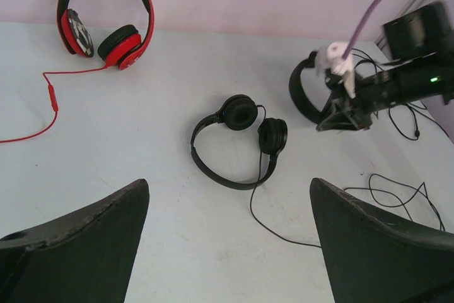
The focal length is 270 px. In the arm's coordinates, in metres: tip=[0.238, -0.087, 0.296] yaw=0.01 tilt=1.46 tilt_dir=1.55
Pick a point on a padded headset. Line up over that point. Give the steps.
Padded headset: pixel (236, 113)
Going straight down, the gripper lands at: (179, 272)
Error right in the image ≈ 0.073 m
Error up in the image ≈ 0.269 m
Image right, in the arm's axes = (cos(yaw), sin(yaw)) = (cos(0.01), sin(0.01)) = (1.000, 0.010)
Image up, in the arm's axes = (-sin(yaw), cos(yaw)) = (-0.010, 1.000)
Move = error right * image right + error up * image up = 0.073 * (1.000, 0.010) + 0.269 * (-0.010, 1.000) = (0.070, 0.270) m
Goal = tip + move = (0.238, -0.087) + (0.070, 0.270) = (0.308, 0.183) m
Distance to move = sqrt(0.070^2 + 0.270^2) = 0.279 m
Lined up before the move (within 0.02 m)? 0.279 >= 0.02, so no
